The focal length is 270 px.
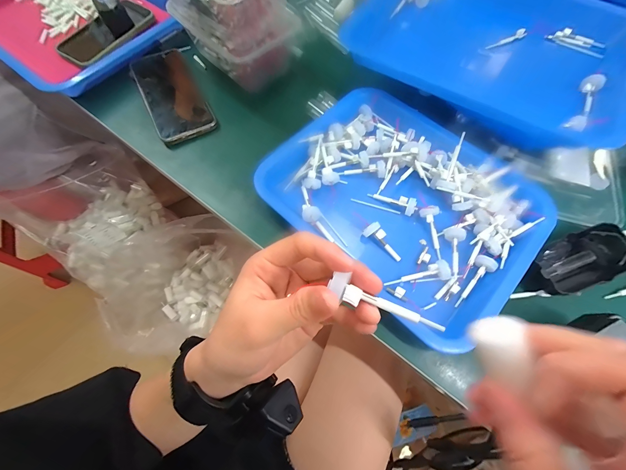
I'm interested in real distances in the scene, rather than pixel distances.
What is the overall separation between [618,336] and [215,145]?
45.1cm

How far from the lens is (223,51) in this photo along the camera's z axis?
1.143 feet

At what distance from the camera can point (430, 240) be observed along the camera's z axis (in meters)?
0.299

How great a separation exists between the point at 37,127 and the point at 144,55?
0.411 meters

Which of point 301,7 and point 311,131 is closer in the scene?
point 311,131

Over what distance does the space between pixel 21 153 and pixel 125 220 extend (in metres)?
0.232

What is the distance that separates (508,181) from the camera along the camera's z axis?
0.993ft

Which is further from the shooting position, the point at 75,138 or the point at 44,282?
the point at 44,282

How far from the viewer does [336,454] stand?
34.1 centimetres

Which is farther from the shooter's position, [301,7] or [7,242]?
[7,242]

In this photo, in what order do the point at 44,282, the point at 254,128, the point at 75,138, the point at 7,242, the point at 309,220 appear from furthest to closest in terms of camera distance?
the point at 44,282, the point at 7,242, the point at 75,138, the point at 254,128, the point at 309,220

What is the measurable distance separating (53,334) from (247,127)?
1.290m

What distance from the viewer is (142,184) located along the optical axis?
0.753m

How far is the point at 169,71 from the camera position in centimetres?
38.8

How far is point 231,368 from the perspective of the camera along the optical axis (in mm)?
163

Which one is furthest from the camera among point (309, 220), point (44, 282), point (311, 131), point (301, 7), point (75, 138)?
point (44, 282)

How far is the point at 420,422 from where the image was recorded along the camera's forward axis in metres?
0.254

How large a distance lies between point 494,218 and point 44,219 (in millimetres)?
936

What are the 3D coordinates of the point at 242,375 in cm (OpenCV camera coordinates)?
(-4.5, 9.1, 17.1)

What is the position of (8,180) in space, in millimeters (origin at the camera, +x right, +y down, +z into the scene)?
(-690, -124, 601)

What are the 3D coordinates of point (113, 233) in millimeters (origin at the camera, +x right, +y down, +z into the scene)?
(-483, -3, 643)

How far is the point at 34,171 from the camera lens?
2.016ft

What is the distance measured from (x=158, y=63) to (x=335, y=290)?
0.444 meters
